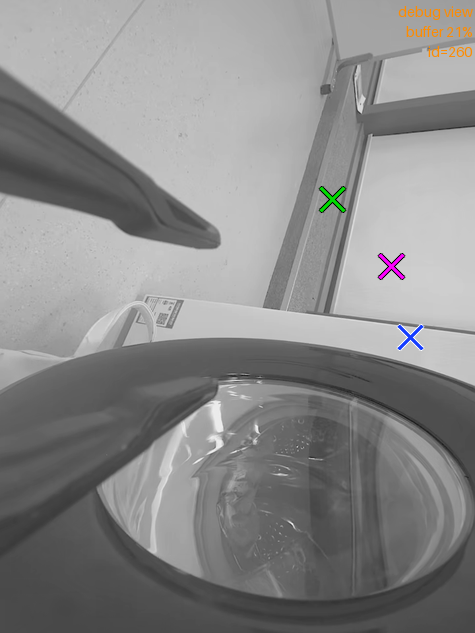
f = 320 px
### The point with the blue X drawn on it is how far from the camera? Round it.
About 0.4 m.

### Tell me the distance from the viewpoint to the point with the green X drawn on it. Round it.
About 1.8 m.

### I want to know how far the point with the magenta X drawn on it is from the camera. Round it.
About 1.7 m.

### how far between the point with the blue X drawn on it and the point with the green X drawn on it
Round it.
About 1.5 m.

